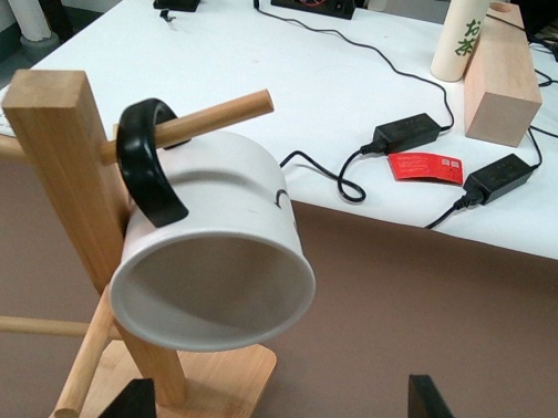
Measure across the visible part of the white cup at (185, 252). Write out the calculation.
True size ≈ 8.6 cm
Edge pixels: (114, 274), (294, 219)
Apparent size = √((294 - 114)² + (274 - 219)²) = 188 px
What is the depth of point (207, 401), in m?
0.41
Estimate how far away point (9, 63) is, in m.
1.93
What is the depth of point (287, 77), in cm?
81.8
